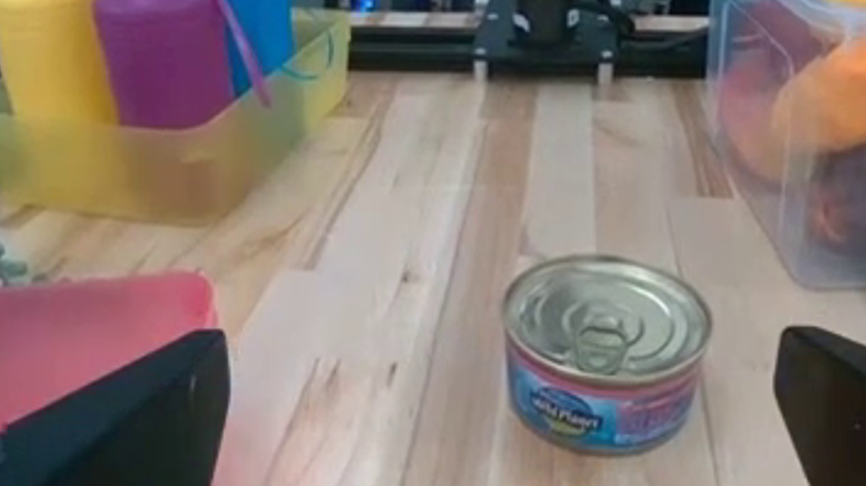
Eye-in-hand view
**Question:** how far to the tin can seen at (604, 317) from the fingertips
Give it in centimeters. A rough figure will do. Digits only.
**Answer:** 23

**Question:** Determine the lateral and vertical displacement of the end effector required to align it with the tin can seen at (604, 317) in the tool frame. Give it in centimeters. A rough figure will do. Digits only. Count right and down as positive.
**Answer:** 6, 10

